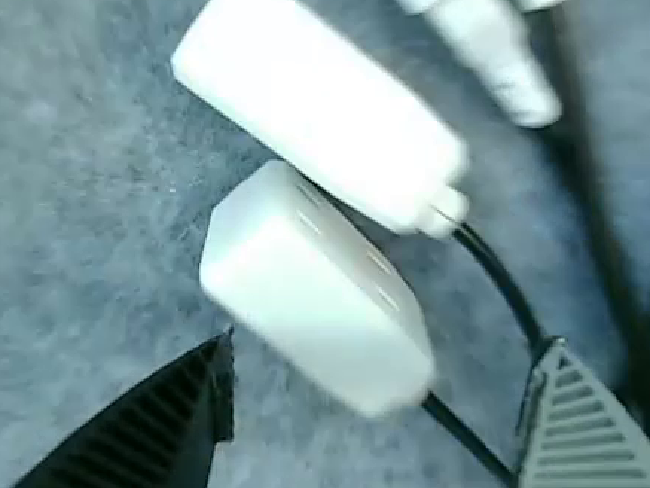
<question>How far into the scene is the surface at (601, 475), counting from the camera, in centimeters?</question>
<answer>about 9.3 centimeters</answer>
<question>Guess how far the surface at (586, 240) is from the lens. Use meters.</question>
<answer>about 0.146 meters</answer>
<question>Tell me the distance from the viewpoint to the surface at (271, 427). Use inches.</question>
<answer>about 6.7 inches</answer>
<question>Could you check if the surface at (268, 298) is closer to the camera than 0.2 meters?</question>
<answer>yes</answer>
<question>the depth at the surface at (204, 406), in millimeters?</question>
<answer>about 113 millimeters</answer>
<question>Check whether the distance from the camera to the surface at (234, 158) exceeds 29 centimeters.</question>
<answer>no</answer>
